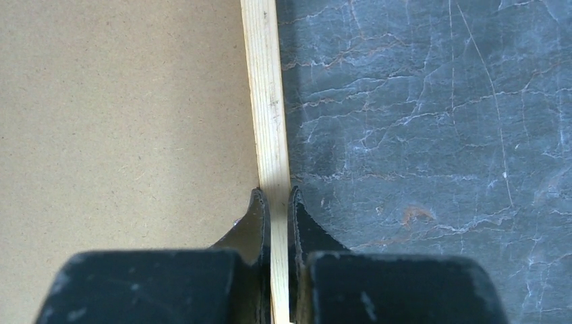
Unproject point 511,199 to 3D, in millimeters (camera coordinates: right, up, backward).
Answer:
(131, -21, -166)

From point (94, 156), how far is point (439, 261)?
0.578 feet

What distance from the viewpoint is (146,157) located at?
15.9cm

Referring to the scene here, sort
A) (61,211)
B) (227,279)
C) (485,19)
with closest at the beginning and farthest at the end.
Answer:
(227,279) → (485,19) → (61,211)

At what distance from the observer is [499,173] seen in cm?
16.3

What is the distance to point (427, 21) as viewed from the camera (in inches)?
5.70

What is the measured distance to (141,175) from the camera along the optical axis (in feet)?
0.531

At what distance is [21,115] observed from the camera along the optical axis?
15.4cm

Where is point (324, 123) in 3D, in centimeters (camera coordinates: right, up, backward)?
(2.2, 2.1, -15.6)

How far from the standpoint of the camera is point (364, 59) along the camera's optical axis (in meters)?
0.149

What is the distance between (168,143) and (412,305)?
15.1 cm

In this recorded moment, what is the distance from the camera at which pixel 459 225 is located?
0.170m

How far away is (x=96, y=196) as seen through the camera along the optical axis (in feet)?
0.539

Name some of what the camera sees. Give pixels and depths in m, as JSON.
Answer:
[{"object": "pale rail", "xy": [265, 88], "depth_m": 0.135}]

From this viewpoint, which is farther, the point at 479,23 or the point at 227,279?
the point at 479,23

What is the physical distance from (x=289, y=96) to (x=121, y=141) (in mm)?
94

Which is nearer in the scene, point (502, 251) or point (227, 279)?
point (227, 279)

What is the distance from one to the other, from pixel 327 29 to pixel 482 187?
123mm
